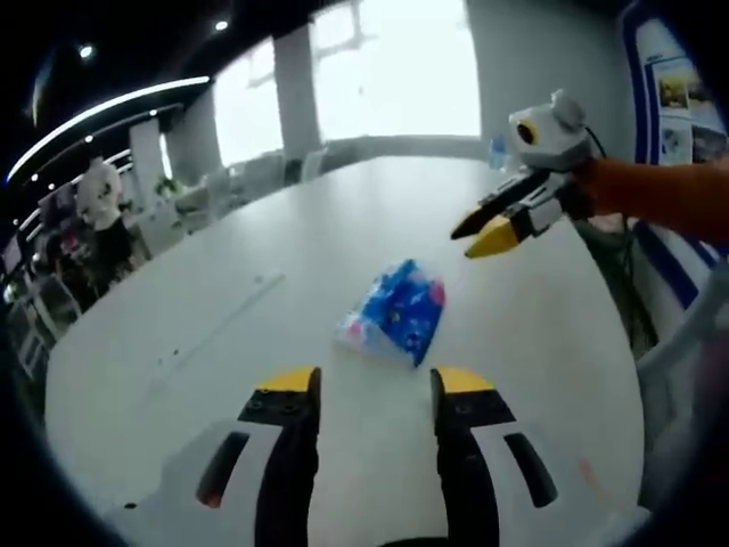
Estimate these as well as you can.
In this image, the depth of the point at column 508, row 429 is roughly 0.057m.
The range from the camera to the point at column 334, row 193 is 0.878m.
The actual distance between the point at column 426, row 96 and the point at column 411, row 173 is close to 1.387m.
